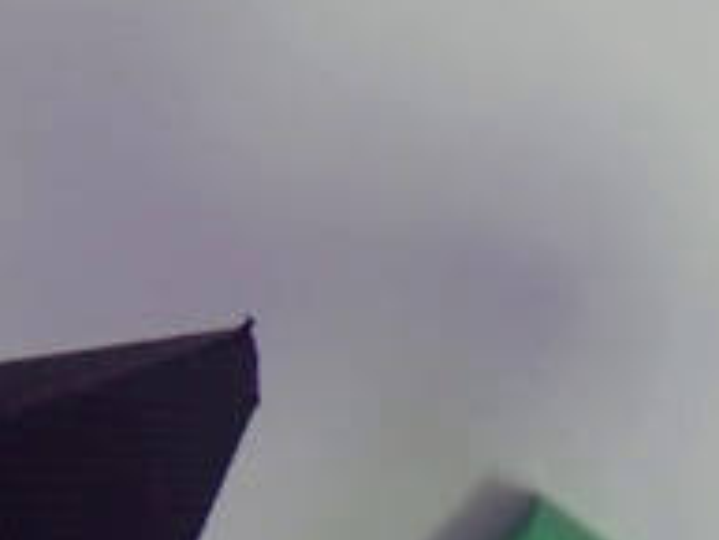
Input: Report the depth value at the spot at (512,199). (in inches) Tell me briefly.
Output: That's 6.6in.
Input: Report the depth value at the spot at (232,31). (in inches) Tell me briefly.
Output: That's 7.3in.
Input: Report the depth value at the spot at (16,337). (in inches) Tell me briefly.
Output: That's 8.4in.
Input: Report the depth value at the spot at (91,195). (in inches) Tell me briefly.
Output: That's 7.9in.
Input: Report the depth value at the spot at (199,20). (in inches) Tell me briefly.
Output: That's 7.4in.
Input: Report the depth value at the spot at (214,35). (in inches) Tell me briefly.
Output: That's 7.4in.
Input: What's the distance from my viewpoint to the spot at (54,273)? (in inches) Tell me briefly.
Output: Estimated at 8.2in.
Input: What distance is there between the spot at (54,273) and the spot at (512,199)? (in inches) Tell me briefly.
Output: Somewhere around 4.6in.
